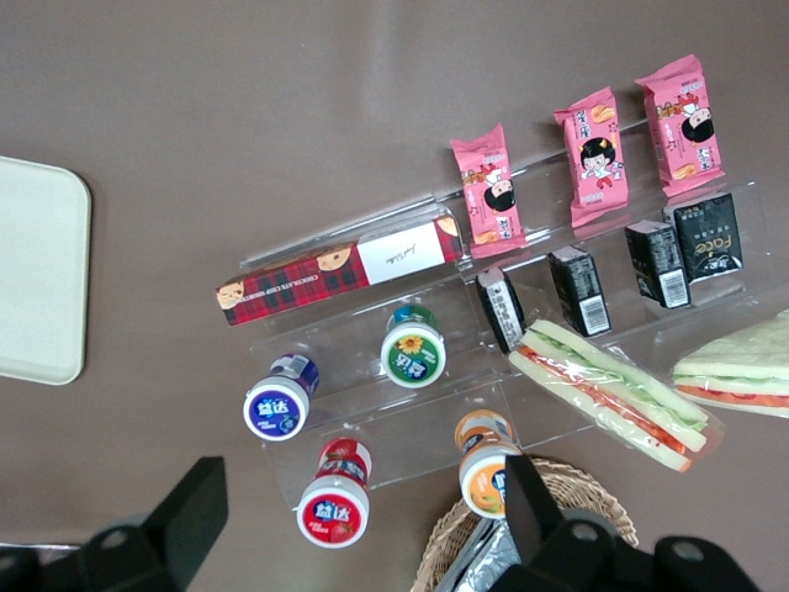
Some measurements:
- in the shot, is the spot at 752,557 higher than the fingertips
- No.
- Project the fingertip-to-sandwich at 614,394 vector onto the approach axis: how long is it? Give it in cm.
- About 19.4cm.
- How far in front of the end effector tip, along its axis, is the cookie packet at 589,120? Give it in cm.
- About 32.3cm.
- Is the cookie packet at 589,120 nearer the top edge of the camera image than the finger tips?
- Yes.
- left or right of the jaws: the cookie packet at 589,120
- Right.
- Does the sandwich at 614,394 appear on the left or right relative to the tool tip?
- Right.
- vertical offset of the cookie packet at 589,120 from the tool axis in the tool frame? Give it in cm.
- 18.2cm up.
